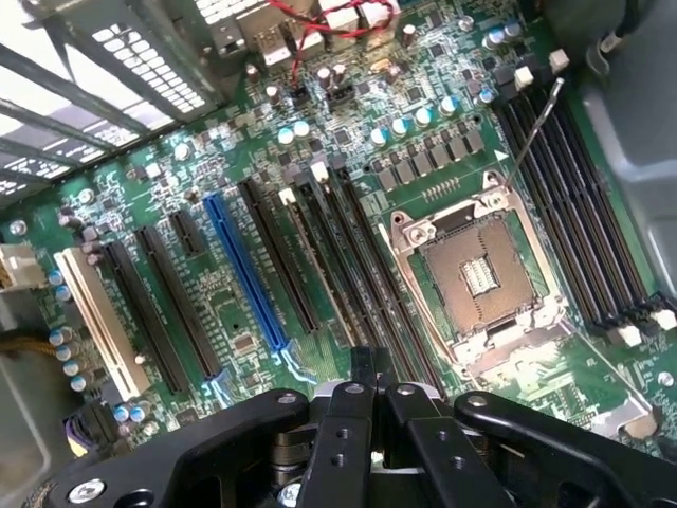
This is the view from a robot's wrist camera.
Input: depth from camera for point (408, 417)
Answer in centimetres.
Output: About 10.0 cm.
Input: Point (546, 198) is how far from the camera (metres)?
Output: About 0.227 m.
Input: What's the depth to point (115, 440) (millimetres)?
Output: About 223 mm.
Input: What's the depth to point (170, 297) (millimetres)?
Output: About 222 mm.
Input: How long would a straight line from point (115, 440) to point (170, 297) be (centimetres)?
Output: About 8.3 cm.
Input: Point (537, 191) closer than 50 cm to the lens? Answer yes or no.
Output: Yes.
